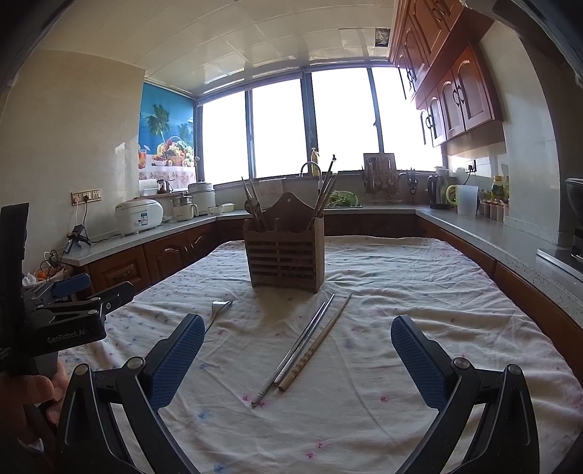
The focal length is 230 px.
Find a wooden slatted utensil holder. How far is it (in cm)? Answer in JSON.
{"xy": [284, 255], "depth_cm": 41.3}
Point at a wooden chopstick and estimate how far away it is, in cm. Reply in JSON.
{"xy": [292, 374], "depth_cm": 21.1}
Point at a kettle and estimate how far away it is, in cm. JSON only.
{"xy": [438, 183], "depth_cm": 119.6}
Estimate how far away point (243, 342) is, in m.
0.273
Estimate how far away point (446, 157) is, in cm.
164.1
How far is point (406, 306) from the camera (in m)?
0.320
